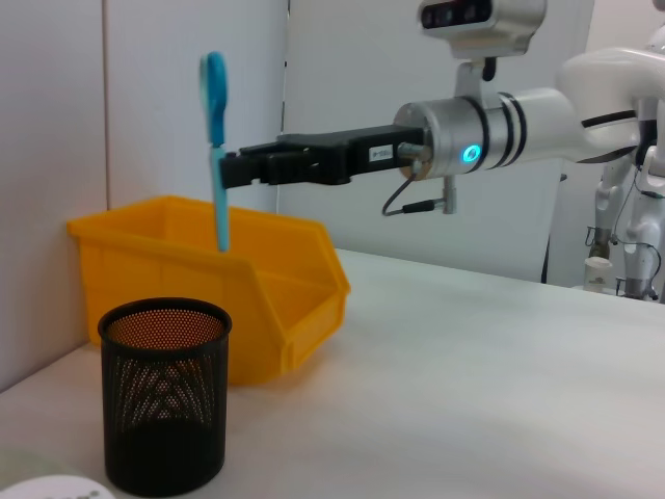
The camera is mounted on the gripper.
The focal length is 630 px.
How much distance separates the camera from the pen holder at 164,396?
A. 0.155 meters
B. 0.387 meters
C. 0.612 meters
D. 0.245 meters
B. 0.387 meters
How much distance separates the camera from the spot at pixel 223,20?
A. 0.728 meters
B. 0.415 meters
A. 0.728 meters
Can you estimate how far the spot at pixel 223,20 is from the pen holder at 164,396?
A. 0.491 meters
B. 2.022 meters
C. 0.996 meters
A. 0.491 meters
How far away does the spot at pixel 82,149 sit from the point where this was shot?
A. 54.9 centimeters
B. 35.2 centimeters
A. 54.9 centimeters
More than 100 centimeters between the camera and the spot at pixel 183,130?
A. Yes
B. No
B. No
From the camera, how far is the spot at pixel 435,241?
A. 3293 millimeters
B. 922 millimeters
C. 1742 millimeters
B. 922 millimeters
